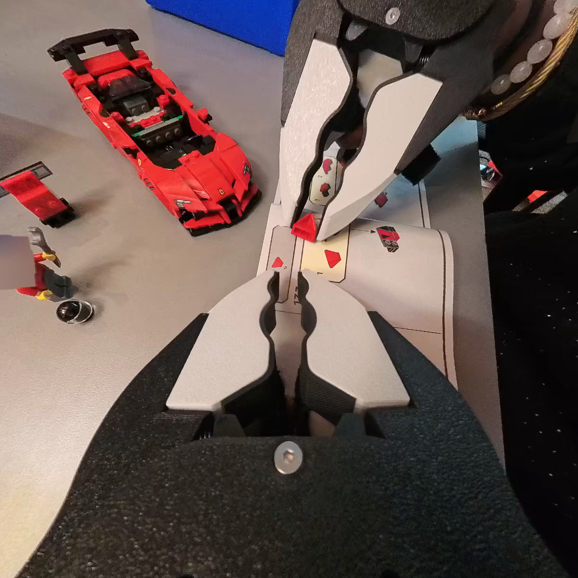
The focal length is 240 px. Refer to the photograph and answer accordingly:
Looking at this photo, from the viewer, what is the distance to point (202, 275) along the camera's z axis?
0.164 meters

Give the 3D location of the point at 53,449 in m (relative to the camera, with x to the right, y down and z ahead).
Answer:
(-0.117, 0.079, 0.120)

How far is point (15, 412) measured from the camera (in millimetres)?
124

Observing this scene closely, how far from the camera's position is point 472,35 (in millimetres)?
104

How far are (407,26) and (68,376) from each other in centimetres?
24.0

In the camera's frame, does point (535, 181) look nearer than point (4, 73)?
No

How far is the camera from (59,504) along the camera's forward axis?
11.2cm

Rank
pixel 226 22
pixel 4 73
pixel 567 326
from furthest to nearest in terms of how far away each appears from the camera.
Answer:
1. pixel 226 22
2. pixel 4 73
3. pixel 567 326

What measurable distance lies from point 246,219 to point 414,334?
140 millimetres

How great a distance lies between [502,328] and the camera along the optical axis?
0.173m

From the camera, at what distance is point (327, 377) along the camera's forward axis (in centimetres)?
7.0

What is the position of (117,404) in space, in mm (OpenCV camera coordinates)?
(-45, 31, 64)

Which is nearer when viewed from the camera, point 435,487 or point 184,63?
point 435,487

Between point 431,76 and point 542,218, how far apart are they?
0.170m

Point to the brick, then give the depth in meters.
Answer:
[304,228], 0.157 meters

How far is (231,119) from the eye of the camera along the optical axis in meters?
0.226

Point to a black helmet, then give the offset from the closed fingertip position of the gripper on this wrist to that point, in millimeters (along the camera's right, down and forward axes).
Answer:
(73, 311), offset (-122, 21, -6)

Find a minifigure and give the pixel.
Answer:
(47,275)

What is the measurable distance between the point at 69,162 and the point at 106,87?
0.215 feet

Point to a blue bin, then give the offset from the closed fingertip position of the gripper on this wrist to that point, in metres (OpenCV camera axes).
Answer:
[234, 22], offset (-0.059, -0.282, 0.119)

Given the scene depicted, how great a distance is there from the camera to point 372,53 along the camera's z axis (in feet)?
0.425

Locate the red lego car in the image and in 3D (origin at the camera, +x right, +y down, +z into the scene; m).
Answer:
[156,137], at (-0.102, -0.117, 0.187)

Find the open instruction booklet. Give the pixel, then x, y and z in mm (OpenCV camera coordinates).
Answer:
(391, 281), at (64, -5, 151)
